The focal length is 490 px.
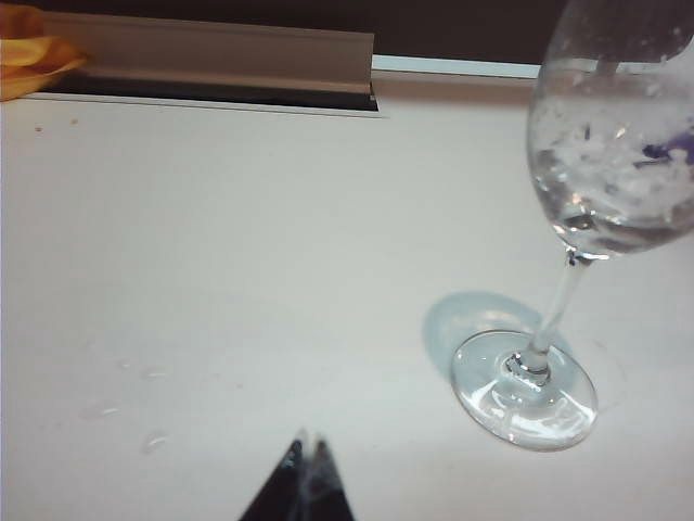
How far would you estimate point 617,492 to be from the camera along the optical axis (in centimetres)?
22.0

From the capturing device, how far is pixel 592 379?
0.885 ft

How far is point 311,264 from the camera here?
1.077 feet

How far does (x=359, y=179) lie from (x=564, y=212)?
10.33 inches

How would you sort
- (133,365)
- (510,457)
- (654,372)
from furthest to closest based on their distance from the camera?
(654,372)
(133,365)
(510,457)

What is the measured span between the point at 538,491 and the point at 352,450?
8.3 cm

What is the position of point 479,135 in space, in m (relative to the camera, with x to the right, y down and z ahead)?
(0.128, -0.132, 0.512)

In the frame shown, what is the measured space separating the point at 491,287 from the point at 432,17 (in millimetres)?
416

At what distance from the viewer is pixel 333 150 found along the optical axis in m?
0.462

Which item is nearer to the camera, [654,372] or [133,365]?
[133,365]

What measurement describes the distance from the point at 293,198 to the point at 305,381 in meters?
0.179

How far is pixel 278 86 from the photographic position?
58.1 centimetres

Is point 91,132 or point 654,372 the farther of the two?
point 91,132

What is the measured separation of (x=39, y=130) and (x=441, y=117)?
0.394 m

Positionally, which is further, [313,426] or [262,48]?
[262,48]

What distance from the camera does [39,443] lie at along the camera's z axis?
0.217 m

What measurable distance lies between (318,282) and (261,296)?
0.037 metres

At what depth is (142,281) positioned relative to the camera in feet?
0.992

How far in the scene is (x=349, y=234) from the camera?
1.174ft

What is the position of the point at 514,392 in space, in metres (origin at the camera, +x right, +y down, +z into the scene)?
(0.080, 0.066, 0.250)

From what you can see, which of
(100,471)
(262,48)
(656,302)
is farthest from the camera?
(262,48)

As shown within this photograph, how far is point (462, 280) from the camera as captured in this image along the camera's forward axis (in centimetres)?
32.8

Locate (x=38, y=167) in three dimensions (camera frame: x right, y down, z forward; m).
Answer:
(-0.254, -0.075, 0.396)
